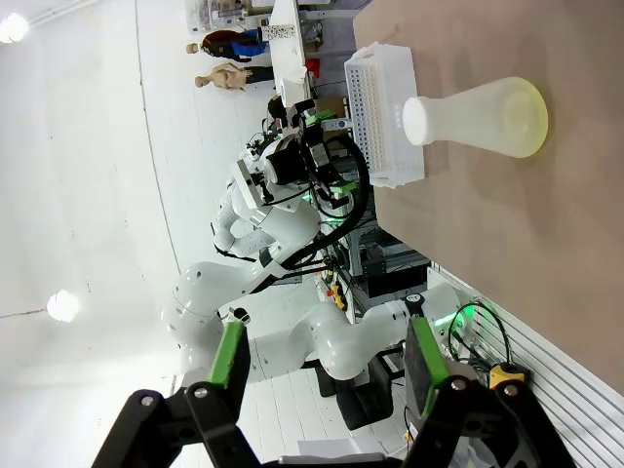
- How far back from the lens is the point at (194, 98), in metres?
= 3.754
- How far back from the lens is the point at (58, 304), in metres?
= 3.878
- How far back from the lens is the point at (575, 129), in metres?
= 0.302
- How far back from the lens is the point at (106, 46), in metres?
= 3.279
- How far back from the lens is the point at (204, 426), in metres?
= 0.094
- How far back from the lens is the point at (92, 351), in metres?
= 3.853
